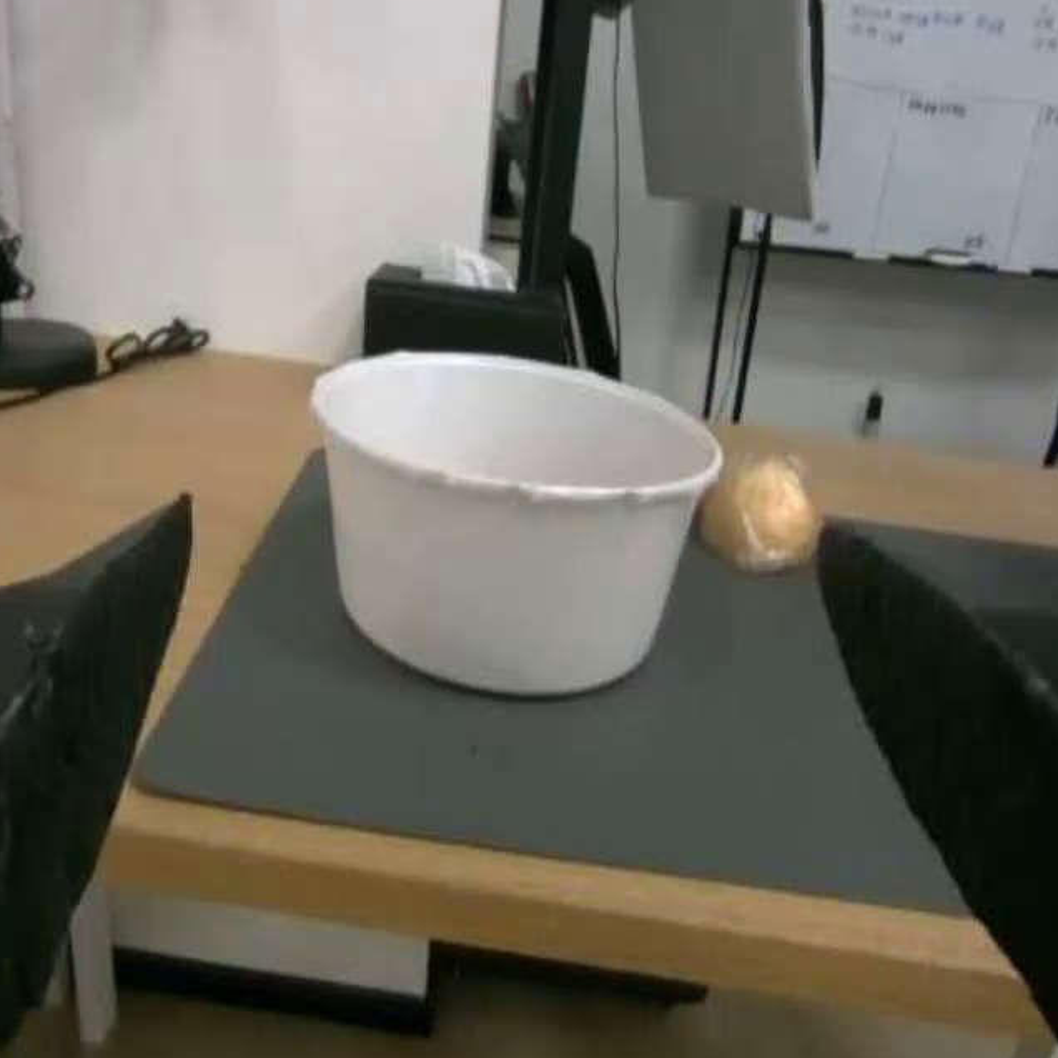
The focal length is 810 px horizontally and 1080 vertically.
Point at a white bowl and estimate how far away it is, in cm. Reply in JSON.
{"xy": [514, 498], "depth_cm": 35.7}
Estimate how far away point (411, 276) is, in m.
0.831
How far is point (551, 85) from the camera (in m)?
0.972
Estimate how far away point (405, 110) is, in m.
0.863
